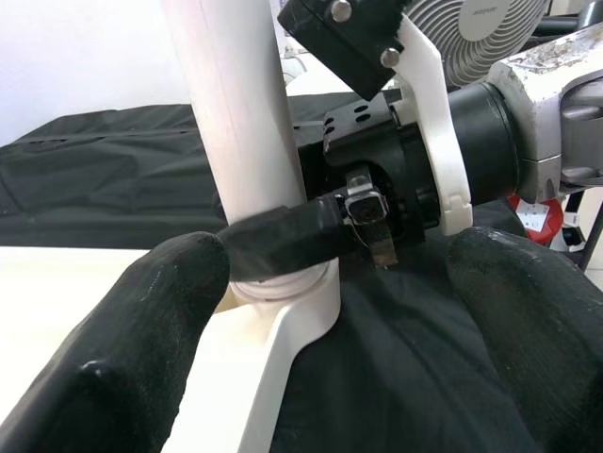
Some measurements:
What distance separates the spot at [266, 21] from the spot at [382, 24]? (Unit: centimeters) Round it. Answer: 5
Please compare the spot at [408, 333] and the spot at [329, 41] and say which is nearer to the camera. Answer: spot at [329, 41]
Quick one: the spot at [529, 131] or the spot at [34, 235], which is farther out from the camera? Answer: spot at [34, 235]
Which is closer to where the photo was taken from, the spot at [266, 21] or the spot at [382, 24]? Answer: spot at [382, 24]
Distance, the spot at [529, 131] to the spot at [299, 239]? (Unit: centimeters) Round it. Answer: 9
